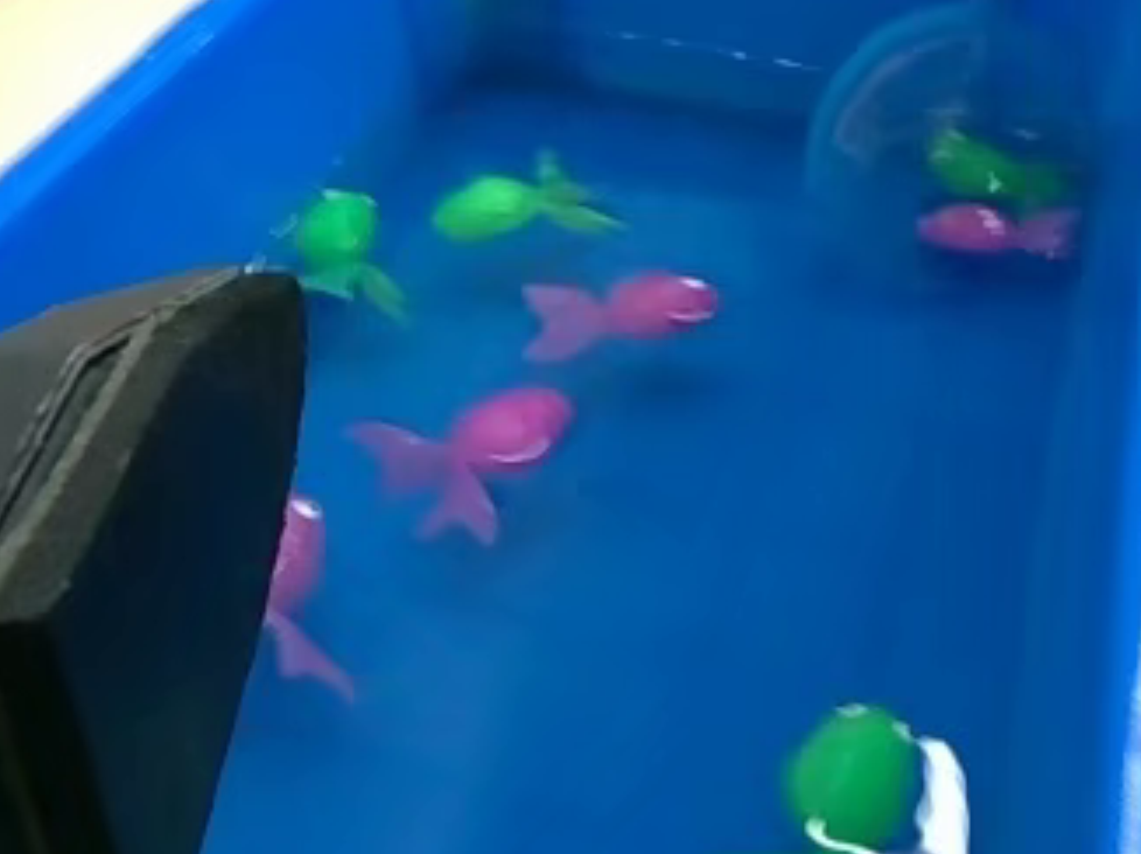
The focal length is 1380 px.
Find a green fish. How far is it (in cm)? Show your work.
Pixel: (491, 204)
Endpoints: (444, 202), (587, 189)
Apparent span = √((587 - 444)² + (202 - 189)²) = 144 px
True span ≈ 3.5 cm
Distance = focal length · true span / apparent span = 1380 · 3.5 / 144 = 33.5 cm
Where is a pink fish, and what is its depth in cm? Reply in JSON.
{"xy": [498, 439], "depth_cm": 26.6}
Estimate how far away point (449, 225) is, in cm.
32.2
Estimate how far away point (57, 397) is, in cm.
6.8
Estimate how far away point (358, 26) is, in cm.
31.1
